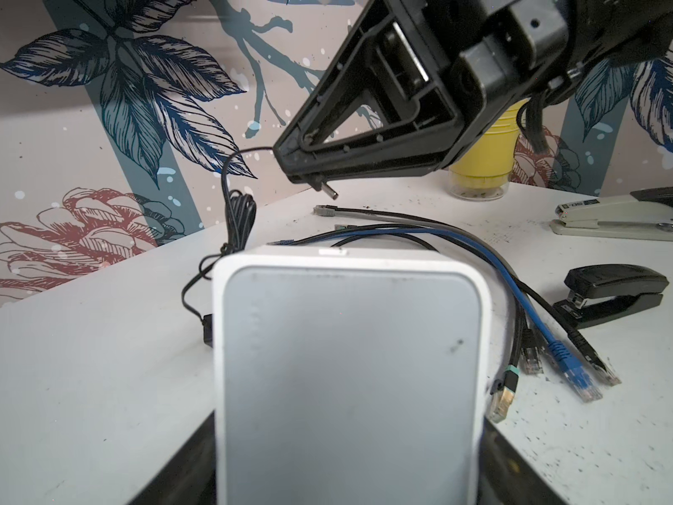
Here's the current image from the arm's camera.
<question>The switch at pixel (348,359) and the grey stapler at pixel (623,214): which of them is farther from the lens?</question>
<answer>the grey stapler</answer>
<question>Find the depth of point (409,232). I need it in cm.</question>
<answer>41.6 centimeters</answer>
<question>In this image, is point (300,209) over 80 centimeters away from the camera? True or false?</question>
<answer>false</answer>
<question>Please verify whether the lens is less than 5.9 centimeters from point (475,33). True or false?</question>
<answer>false</answer>
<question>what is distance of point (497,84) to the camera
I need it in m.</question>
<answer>0.096 meters</answer>
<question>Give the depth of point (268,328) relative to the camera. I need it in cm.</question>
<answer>7.0 centimeters</answer>
